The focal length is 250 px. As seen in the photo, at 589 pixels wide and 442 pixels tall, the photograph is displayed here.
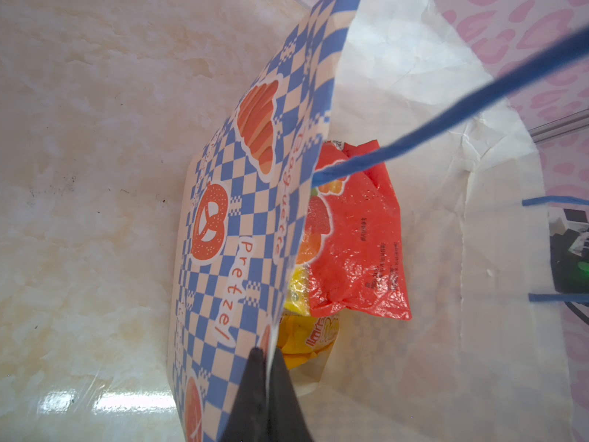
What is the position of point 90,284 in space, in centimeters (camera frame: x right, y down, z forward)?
(-22.2, 6.5, 24.2)

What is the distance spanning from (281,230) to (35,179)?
303 millimetres

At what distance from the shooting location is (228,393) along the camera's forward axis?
108 mm

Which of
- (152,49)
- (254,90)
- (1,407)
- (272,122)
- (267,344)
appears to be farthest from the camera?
(152,49)

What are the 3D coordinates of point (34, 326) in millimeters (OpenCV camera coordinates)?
(-258, 98, 213)

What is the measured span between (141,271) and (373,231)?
254mm

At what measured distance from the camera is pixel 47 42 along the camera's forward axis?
9.95 inches

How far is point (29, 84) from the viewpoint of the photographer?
0.780 ft

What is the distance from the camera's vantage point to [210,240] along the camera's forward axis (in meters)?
0.16

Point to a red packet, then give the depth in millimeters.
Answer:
(359, 237), 198 millimeters

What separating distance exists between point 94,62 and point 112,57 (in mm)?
23

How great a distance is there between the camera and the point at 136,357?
0.26 m

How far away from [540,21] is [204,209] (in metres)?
0.71

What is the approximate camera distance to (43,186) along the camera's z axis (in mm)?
232

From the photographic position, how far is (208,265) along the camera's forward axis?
15.1cm

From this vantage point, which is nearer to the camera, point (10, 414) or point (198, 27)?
point (10, 414)

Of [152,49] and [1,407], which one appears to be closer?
[1,407]

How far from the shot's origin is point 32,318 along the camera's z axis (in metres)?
0.21
